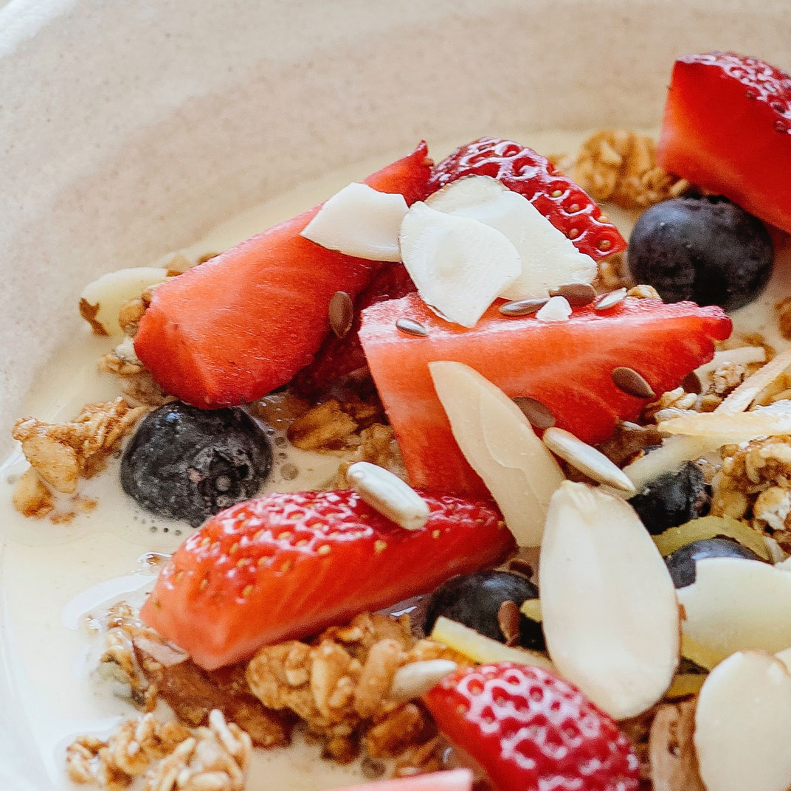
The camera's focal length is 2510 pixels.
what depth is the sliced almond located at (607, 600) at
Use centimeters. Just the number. 23.1
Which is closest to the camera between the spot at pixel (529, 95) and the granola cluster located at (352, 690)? granola cluster located at (352, 690)
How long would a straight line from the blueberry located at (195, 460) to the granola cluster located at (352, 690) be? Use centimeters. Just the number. 3.4
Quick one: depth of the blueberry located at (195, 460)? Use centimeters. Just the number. 25.2
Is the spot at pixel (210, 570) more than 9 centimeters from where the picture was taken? Yes.
